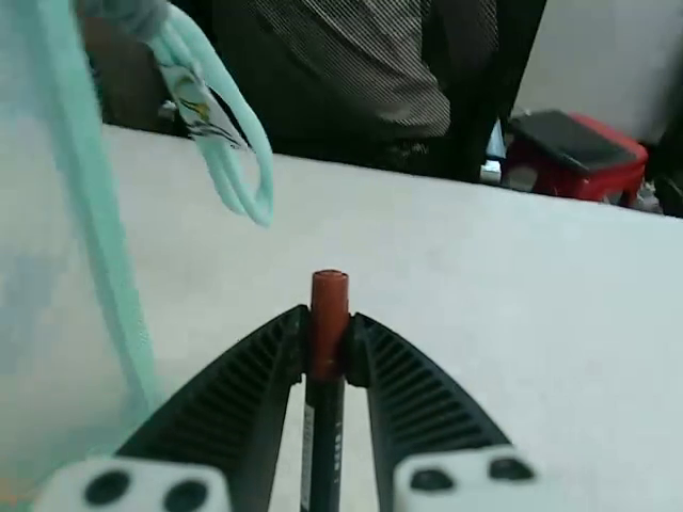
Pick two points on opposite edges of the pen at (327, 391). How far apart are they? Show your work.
Real size ≈ 1.0 cm
Edges: (306, 390), (343, 392)
Size in pixels = √((343 − 306)² + (392 − 390)²) = 37 px
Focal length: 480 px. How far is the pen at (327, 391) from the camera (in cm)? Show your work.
Distance = focal length × real size / size in pixels = 480 × 1.0 / 37 = 13.0 cm
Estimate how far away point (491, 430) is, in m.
0.087
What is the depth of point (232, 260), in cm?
32.4
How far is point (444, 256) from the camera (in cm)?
35.2
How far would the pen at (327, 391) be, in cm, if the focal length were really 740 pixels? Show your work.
Distance = focal length × real size / size in pixels = 740 × 1.0 / 37 = 20.0 cm
